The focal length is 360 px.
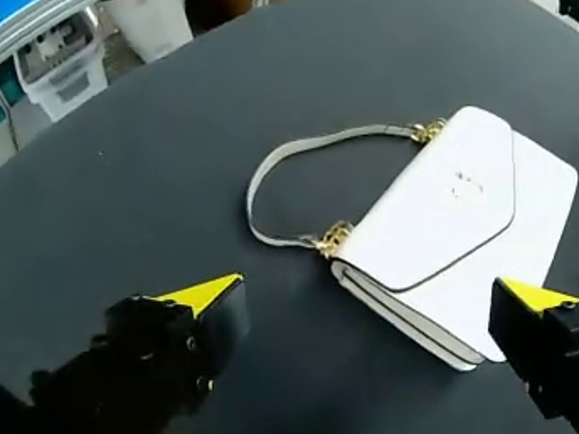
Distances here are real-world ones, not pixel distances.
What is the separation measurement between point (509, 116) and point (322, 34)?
0.250 m

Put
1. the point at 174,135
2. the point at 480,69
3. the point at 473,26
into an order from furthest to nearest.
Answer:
the point at 473,26, the point at 480,69, the point at 174,135

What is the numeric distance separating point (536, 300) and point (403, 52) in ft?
1.274

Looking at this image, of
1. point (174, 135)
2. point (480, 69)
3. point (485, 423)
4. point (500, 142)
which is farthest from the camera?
point (480, 69)

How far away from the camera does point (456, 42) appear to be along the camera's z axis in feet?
1.317

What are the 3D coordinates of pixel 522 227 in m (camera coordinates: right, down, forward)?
(0.166, 0.013, 0.218)

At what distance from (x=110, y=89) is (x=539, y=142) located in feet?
1.631

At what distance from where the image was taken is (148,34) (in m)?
1.113

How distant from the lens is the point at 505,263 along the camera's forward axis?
0.205 metres

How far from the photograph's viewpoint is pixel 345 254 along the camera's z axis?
0.222 m

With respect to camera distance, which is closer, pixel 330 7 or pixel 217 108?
pixel 217 108

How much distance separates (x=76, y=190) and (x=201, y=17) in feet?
4.620

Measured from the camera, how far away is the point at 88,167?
31.0 cm

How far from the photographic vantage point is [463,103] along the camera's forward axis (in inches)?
13.68

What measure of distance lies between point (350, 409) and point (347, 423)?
11mm

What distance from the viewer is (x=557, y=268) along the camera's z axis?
255 millimetres

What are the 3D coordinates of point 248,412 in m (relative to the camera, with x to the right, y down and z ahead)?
(-0.035, 0.137, 0.222)

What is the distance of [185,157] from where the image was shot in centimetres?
31.4

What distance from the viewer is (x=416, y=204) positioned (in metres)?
0.232

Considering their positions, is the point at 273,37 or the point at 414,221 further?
the point at 273,37

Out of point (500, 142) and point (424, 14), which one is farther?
point (424, 14)

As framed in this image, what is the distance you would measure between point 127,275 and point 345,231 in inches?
7.15

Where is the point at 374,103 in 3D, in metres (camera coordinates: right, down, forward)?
(0.086, -0.116, 0.345)
